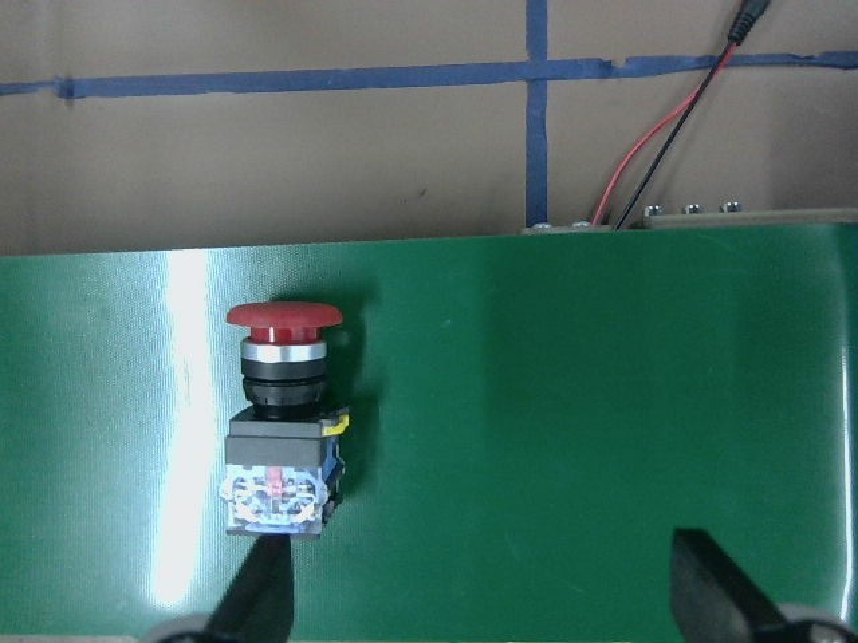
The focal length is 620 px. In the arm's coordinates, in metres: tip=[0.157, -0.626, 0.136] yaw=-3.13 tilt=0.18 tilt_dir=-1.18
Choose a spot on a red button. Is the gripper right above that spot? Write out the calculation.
Red button: pixel (278, 322)
Spot straight below the gripper: (477, 487)
Error right in the picture ≈ -0.066 m
Error up in the picture ≈ 0.062 m
Picture right, in the arm's axes = (cos(yaw), sin(yaw)) = (cos(-3.13), sin(-3.13)) = (-1.000, -0.012)
Picture up, in the arm's axes = (-sin(yaw), cos(yaw)) = (0.012, -1.000)
Move = error right × picture right + error up × picture up = -0.066 × (-1.000, -0.012) + 0.062 × (0.012, -1.000) = (0.067, -0.061) m
Target = tip + move = (0.157, -0.626) + (0.067, -0.061) = (0.224, -0.687) m
Length of the move = √(0.067² + (-0.061)²) = 0.091 m
Lined up (within 0.02 m)? 0.091 ≥ 0.02, so no
